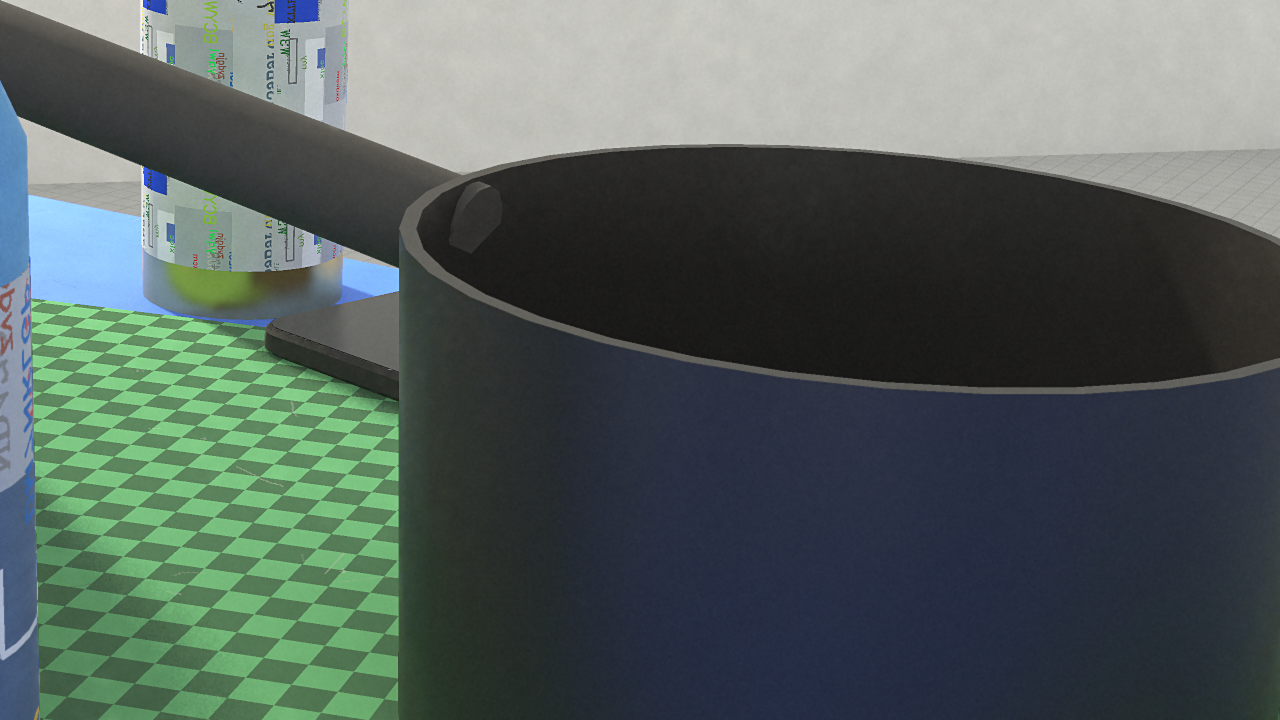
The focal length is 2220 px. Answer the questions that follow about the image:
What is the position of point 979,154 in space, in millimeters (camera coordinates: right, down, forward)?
(671, -406, 4394)

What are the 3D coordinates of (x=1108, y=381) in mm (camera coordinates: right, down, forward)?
(99, 5, 468)

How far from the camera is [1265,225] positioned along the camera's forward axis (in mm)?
3976

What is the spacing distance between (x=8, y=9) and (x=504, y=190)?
0.379ft

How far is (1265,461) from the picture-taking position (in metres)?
0.35

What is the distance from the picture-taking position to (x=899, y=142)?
14.160ft

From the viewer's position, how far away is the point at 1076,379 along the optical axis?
0.47m

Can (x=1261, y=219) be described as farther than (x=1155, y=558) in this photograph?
Yes

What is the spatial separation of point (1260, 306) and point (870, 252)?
9.1 cm

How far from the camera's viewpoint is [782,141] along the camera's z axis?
4218 millimetres

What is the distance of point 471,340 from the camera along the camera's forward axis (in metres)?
0.36

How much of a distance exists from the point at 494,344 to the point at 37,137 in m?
3.49

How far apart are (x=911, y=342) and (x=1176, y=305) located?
0.206ft

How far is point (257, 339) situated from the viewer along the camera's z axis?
0.64 m

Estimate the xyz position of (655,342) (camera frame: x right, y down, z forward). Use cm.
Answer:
(0.3, -0.4, 48.4)

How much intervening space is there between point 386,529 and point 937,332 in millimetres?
133

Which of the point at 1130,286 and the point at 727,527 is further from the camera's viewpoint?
the point at 1130,286

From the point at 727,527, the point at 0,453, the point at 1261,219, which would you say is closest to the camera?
the point at 0,453

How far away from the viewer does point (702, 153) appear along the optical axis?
475 millimetres

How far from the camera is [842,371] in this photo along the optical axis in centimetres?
49.4

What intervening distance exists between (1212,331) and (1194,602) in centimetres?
10.7

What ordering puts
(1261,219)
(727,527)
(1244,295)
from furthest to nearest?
(1261,219) → (1244,295) → (727,527)
